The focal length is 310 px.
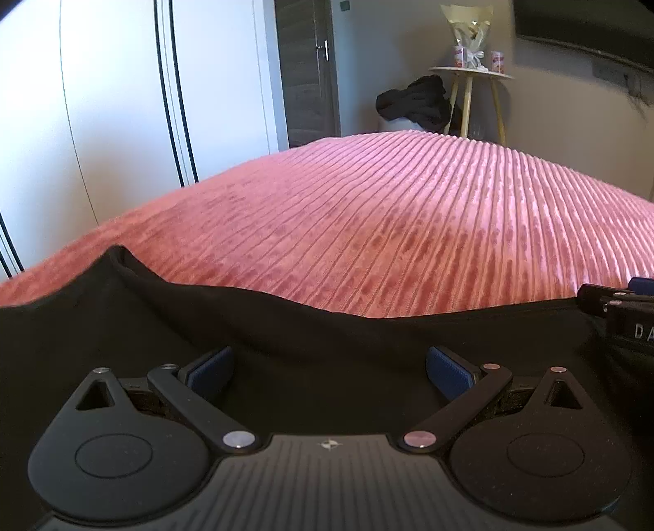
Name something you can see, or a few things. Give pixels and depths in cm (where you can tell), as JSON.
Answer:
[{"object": "pink ribbed bedspread", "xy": [367, 225]}, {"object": "dark door", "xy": [306, 68], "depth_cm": 261.0}, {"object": "small round side table", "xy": [470, 74], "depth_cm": 128.2}, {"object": "white wardrobe", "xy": [120, 101], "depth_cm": 89.8}]

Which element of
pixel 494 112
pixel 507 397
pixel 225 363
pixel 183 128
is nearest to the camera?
pixel 507 397

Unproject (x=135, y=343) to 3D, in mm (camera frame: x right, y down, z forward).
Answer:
(-110, 43, 151)

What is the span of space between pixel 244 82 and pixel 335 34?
5.356ft

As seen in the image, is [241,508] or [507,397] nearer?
[241,508]

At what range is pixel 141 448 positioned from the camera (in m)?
0.050

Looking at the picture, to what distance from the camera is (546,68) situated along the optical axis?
116.3 centimetres

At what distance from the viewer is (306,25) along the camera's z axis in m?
2.345

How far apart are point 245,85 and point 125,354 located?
1431 mm

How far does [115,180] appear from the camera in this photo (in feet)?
3.340

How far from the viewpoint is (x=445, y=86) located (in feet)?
5.500

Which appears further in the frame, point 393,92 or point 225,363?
point 393,92

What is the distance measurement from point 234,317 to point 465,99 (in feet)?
5.465

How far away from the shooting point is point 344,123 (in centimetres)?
260.8

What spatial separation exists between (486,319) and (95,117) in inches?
52.74

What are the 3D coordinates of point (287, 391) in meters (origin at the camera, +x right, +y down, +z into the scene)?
(-0.018, 0.057, 0.132)

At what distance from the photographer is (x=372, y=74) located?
85.17 inches

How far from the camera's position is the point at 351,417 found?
0.122 metres
